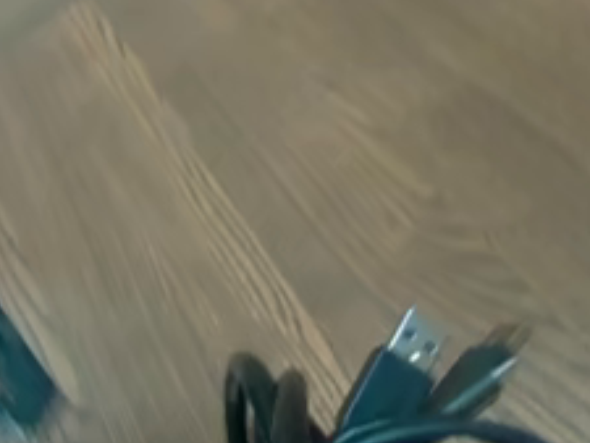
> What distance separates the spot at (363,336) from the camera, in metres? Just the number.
0.550
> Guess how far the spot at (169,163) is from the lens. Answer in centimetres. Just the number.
70.8
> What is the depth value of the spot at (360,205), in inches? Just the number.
24.3
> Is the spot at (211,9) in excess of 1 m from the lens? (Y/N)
N.
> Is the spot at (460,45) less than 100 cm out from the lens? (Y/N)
Y.
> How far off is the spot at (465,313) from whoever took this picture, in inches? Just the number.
21.1
